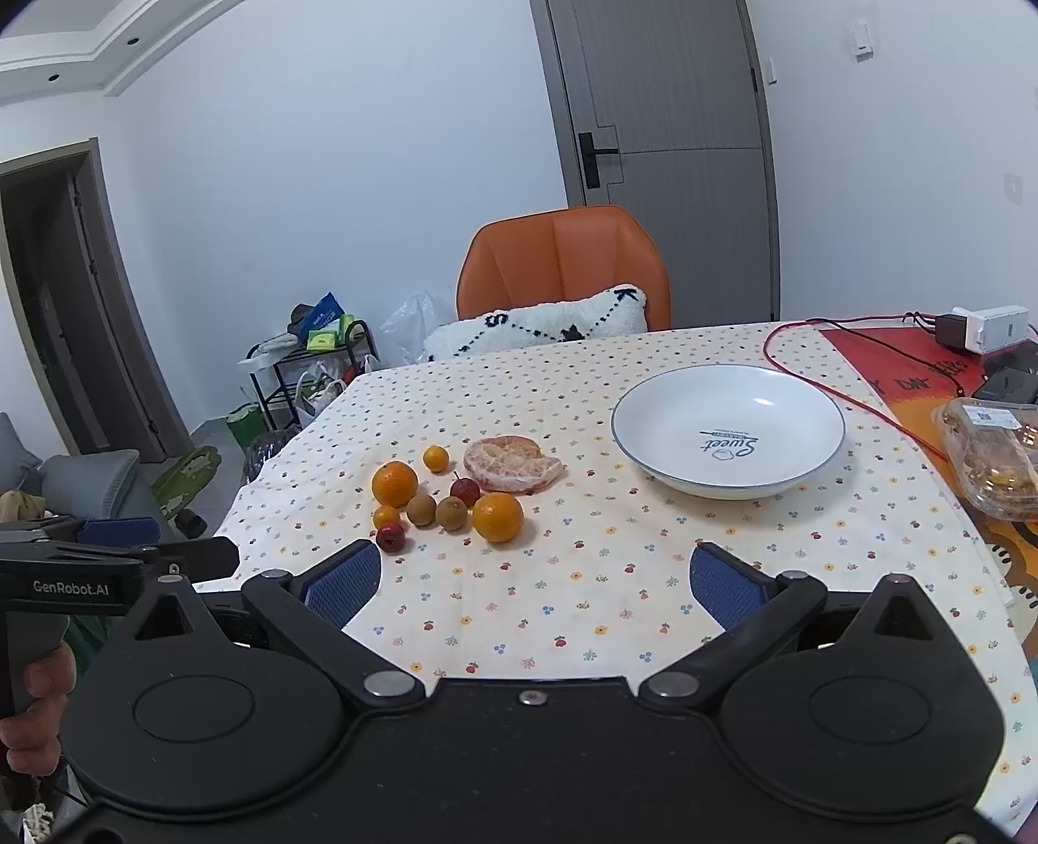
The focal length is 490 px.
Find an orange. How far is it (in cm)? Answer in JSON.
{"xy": [499, 511], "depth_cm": 35.3}
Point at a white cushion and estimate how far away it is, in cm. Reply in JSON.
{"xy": [614, 311], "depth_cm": 99.3}
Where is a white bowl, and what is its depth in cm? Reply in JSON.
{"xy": [730, 432], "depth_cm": 42.5}
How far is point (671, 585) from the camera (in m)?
0.295
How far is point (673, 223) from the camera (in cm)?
181.5
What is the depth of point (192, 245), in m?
1.988
